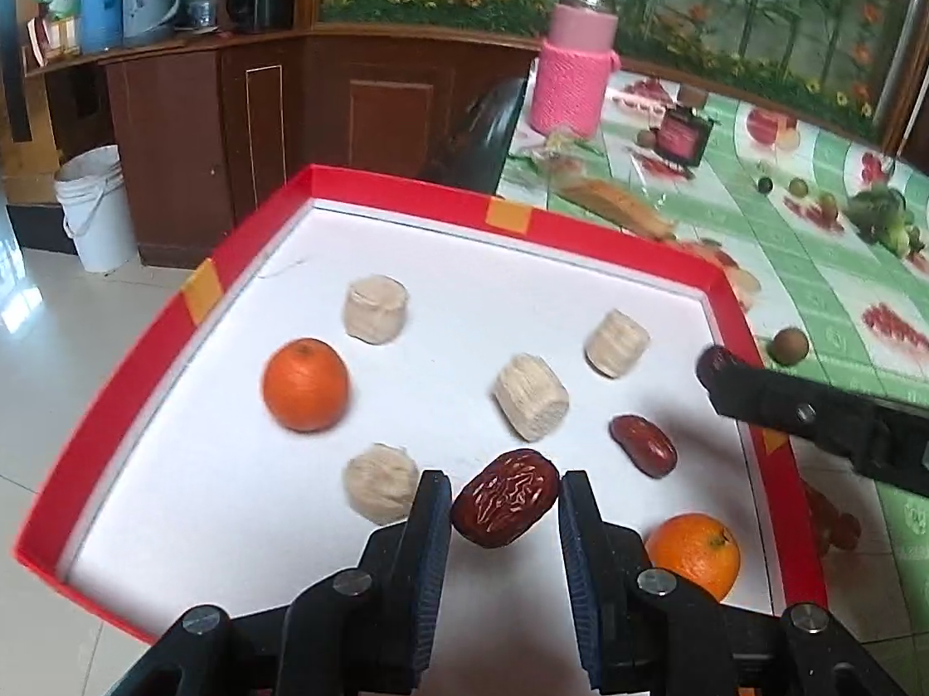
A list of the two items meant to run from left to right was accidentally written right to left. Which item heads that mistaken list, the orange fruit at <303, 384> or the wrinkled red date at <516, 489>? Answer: The wrinkled red date
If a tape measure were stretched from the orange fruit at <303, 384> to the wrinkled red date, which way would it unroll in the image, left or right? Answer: Right
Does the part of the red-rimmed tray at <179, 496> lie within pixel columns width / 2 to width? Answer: No
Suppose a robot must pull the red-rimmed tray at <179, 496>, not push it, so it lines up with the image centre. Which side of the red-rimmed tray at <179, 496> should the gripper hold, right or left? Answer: Right
